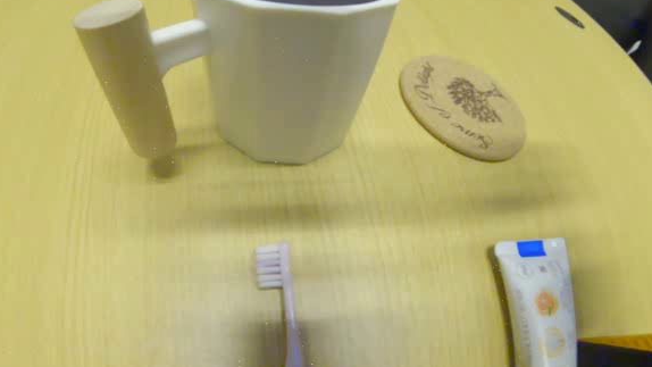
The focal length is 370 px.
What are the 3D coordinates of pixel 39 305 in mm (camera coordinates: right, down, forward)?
(-138, 65, 125)

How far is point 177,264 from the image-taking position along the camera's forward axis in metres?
0.153

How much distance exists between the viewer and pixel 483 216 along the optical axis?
201mm

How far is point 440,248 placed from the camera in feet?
0.611

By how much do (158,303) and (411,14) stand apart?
1.079 feet

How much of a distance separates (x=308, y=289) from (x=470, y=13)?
357 mm

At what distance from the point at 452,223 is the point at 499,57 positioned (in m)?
0.208

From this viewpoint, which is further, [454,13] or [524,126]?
[454,13]

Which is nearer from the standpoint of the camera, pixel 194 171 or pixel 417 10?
pixel 194 171

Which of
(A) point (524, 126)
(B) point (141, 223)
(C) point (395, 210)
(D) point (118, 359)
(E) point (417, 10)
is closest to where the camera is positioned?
(D) point (118, 359)

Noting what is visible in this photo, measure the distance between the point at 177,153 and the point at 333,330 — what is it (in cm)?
13.0

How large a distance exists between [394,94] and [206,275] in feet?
0.570

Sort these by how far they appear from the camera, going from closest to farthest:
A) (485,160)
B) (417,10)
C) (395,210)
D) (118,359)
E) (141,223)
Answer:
(118,359) → (141,223) → (395,210) → (485,160) → (417,10)

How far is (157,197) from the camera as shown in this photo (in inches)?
6.59

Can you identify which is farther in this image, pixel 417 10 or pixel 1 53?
pixel 417 10

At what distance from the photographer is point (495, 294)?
0.180 metres

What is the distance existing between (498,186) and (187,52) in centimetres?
19.4

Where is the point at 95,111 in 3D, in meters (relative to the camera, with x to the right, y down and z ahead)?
(-0.136, -0.056, 0.185)

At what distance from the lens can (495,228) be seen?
19.9cm

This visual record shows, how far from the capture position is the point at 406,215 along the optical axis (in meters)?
0.191

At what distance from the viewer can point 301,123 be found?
162mm

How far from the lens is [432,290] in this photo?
0.174 meters

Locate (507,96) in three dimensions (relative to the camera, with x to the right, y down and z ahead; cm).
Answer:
(15.0, -8.3, 25.8)
